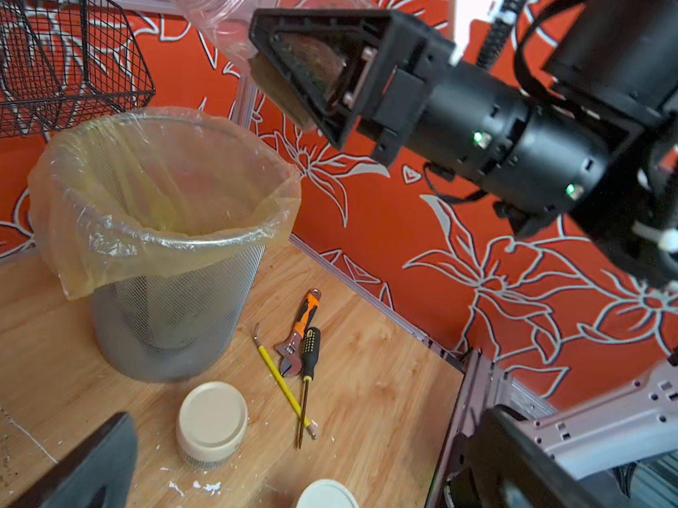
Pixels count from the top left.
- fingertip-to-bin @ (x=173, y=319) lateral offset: 15.9 centimeters left
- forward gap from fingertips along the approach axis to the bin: 27.1 centimeters
